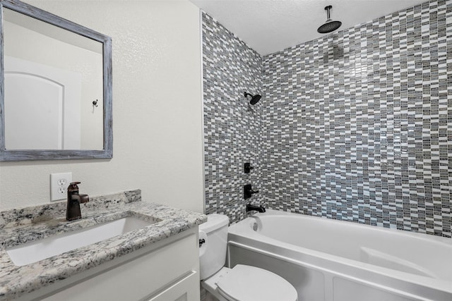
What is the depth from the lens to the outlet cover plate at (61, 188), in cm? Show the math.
Edge pixels: (61, 172), (61, 200)
Real size across the view ~ 12.1 cm
Size in the image = 200 - 172 = 28 px
Focal length ~ 210 px
Depth = focal length * real size / size in the image = 210 * 12.1 / 28 = 90.8 cm
